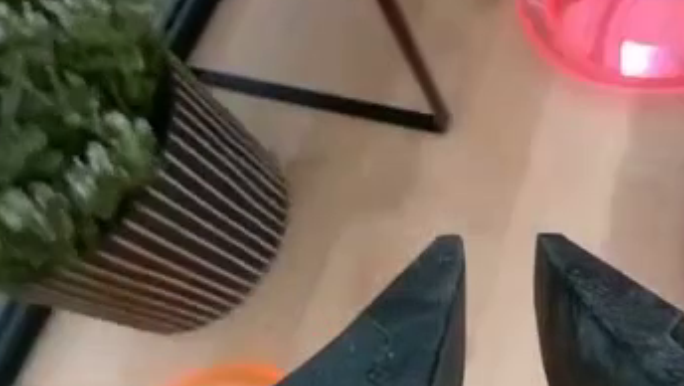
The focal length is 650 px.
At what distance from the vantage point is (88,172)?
236 millimetres

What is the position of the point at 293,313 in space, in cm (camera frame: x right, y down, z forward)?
(-2.4, 6.4, 35.6)

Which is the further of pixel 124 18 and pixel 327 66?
pixel 327 66

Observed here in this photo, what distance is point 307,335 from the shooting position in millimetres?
348

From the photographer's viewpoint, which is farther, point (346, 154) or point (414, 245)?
point (346, 154)

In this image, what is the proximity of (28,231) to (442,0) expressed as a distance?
27.1cm

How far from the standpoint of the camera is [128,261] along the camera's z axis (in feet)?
0.950

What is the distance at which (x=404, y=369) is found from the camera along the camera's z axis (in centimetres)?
6.4

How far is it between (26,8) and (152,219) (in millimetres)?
95

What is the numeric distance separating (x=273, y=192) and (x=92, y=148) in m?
0.143

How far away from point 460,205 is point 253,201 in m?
0.109

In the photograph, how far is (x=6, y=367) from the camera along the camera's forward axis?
0.402m

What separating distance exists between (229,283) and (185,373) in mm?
55

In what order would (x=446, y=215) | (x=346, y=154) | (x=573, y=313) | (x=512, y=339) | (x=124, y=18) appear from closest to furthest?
1. (x=573, y=313)
2. (x=124, y=18)
3. (x=512, y=339)
4. (x=446, y=215)
5. (x=346, y=154)

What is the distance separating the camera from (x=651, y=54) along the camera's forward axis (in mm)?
332

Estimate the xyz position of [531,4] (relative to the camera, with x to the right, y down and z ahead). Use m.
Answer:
(0.115, -0.114, 0.373)

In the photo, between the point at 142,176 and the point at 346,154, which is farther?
the point at 346,154

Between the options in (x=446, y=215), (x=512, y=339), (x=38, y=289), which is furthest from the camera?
(x=446, y=215)

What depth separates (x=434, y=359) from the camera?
66 mm

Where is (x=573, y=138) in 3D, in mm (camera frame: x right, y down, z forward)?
(125, -29, 332)

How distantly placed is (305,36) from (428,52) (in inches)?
3.53

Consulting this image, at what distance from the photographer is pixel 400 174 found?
364 millimetres

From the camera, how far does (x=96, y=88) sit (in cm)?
25.1
